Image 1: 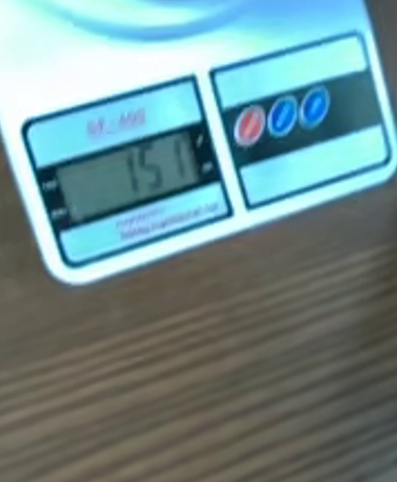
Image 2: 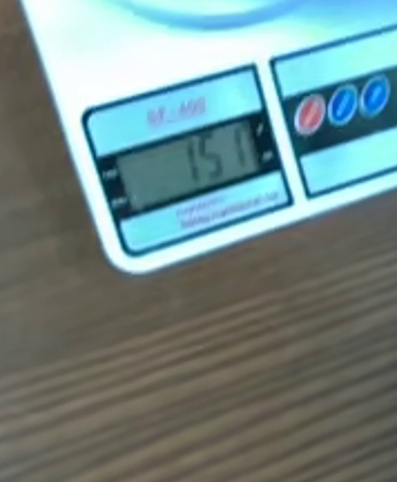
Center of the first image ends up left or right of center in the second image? Right.
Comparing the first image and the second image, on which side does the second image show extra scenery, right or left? Left.
